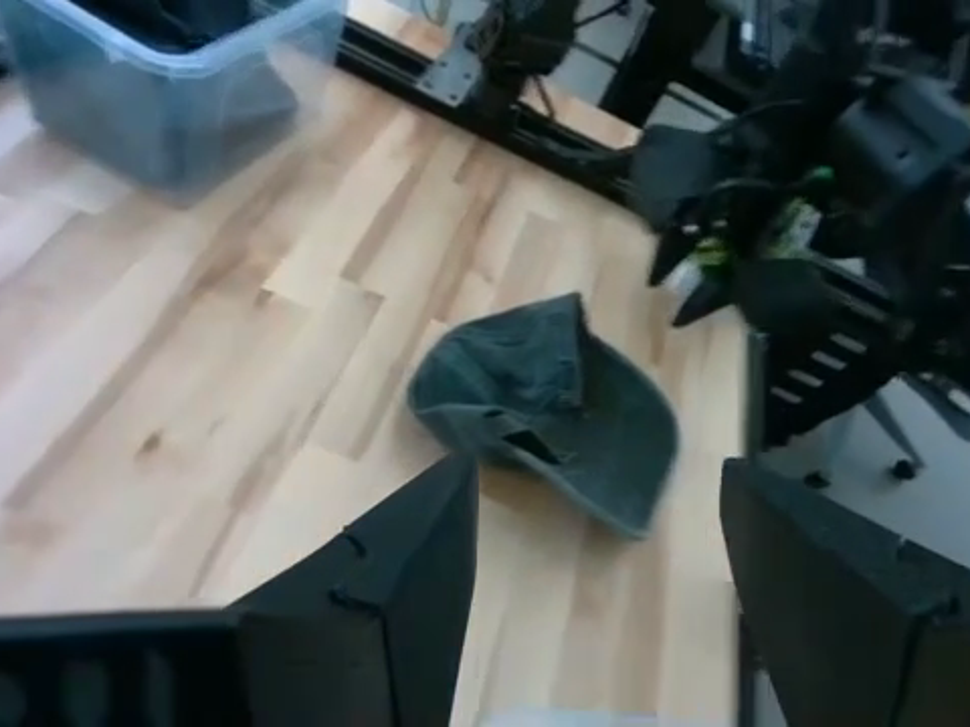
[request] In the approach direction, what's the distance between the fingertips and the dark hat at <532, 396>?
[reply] Around 37.9 cm to go.
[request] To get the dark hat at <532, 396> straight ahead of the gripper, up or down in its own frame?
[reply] Move the gripper down.
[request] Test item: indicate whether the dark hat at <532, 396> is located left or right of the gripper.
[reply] Left, as far as I can tell.
